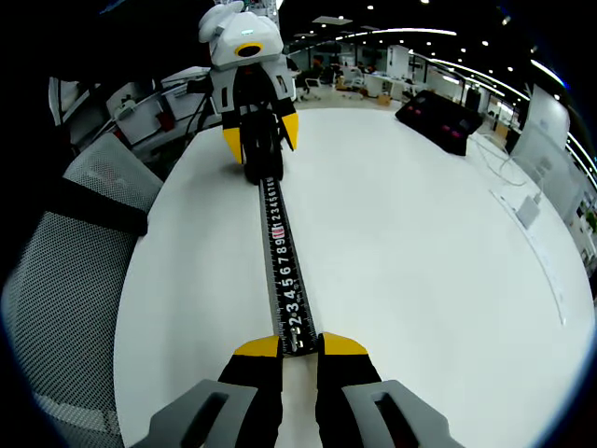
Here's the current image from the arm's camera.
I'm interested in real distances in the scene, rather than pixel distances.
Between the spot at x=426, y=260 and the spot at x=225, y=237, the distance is 199 mm.
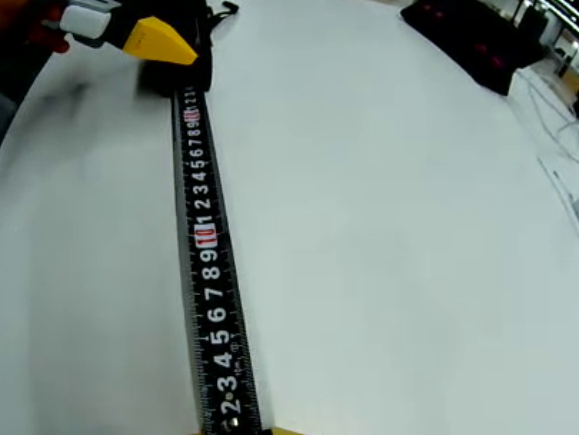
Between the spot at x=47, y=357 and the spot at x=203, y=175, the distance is 130 mm.
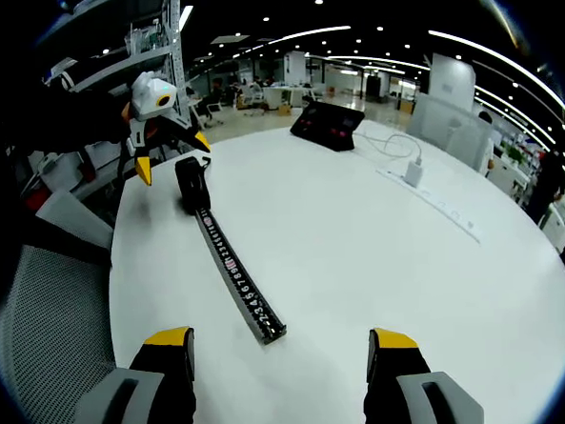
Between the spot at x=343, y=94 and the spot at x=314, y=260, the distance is 5891 mm.
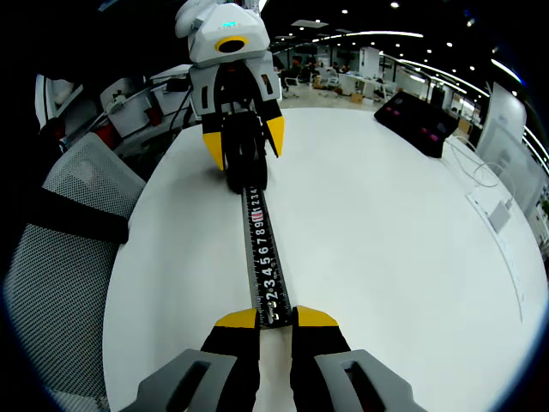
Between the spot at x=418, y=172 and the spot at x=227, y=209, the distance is 305 mm.
